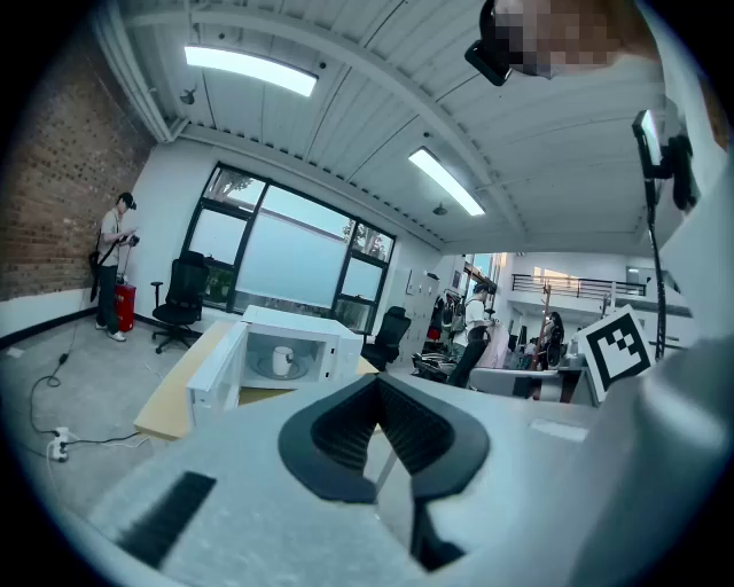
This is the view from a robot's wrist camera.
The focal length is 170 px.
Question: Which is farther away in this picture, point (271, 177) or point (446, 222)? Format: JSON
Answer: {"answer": "point (446, 222)"}

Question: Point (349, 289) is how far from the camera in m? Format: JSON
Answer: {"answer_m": 3.27}

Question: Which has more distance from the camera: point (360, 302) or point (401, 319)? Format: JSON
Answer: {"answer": "point (360, 302)"}

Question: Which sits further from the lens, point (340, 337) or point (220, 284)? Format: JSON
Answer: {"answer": "point (220, 284)"}

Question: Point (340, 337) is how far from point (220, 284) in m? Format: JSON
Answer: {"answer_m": 2.66}

